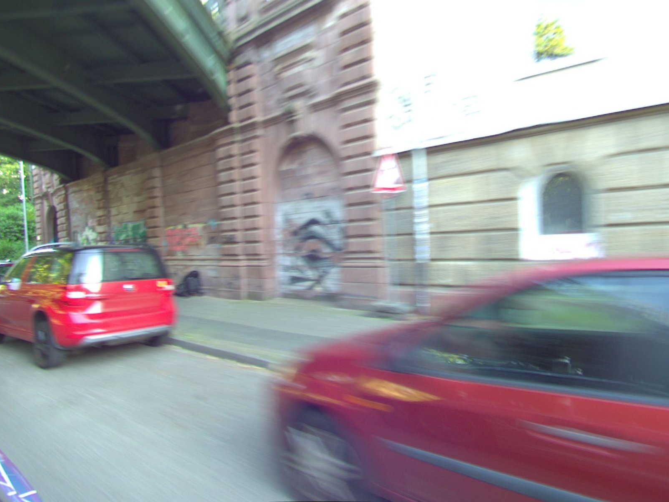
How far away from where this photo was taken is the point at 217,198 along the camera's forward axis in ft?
37.1

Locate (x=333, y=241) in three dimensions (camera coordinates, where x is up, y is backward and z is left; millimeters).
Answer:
(204, -9341, 25)

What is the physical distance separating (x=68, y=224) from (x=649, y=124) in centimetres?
2083

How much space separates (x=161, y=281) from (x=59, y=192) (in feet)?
54.1

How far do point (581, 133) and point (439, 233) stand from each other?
254cm

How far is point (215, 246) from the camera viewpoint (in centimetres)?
1145

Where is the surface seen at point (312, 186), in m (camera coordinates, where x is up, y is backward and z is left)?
(1.45, -9.61, 0.50)

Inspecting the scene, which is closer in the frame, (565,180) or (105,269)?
(105,269)

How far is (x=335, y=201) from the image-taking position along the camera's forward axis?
30.4 feet

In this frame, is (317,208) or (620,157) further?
(317,208)

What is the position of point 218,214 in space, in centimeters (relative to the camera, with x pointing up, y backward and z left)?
(97, -1133, 319)

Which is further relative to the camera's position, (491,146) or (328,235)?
(328,235)

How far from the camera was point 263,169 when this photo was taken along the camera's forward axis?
10.2 metres

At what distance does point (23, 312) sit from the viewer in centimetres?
586

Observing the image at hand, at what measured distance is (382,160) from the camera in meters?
7.99

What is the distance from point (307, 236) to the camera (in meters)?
9.83

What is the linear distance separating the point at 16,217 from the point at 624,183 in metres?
36.5

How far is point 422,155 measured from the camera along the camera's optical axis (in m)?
7.44

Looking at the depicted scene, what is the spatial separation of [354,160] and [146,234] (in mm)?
8588

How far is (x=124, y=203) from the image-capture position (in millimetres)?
14989

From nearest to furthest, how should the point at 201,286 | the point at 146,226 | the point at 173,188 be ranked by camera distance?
the point at 201,286, the point at 173,188, the point at 146,226

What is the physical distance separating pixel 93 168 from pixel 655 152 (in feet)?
66.0

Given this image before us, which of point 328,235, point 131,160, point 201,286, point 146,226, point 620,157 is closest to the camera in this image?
point 620,157
